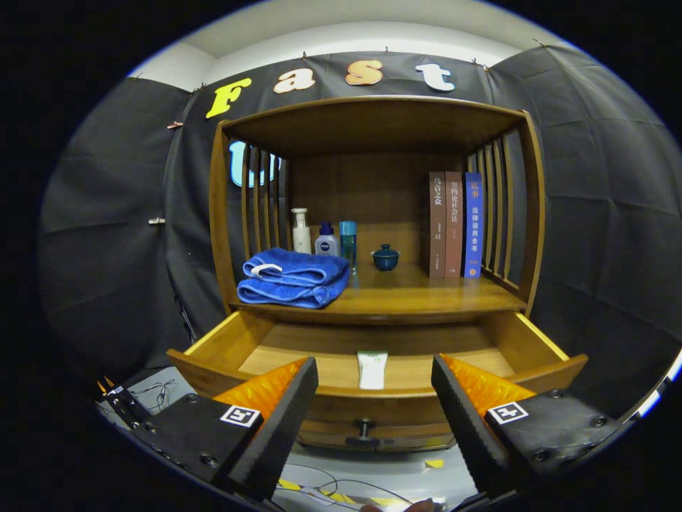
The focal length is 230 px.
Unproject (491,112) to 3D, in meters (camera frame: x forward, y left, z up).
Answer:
(0.254, -0.234, 0.283)

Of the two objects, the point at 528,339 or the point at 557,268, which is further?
the point at 557,268

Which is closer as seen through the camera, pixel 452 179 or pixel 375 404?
pixel 375 404

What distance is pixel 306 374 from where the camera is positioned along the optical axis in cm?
11.5

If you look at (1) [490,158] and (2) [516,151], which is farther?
(2) [516,151]

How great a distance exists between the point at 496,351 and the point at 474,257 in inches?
9.49

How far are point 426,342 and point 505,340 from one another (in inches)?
5.97

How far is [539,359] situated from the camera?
19.7 cm

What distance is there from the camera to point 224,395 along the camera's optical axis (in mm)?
80

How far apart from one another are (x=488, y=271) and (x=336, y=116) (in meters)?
0.487

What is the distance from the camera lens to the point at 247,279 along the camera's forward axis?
0.393 metres

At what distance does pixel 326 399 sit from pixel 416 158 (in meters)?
0.671

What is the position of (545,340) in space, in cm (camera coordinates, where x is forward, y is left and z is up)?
(19.8, -26.7, -13.0)

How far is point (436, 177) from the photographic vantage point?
0.451 meters

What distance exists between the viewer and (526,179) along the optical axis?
275 mm

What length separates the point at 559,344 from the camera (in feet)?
1.759

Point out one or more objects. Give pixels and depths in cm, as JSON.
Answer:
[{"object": "small white tube", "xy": [372, 368], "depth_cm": 33.5}]

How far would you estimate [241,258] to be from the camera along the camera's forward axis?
1.077 m
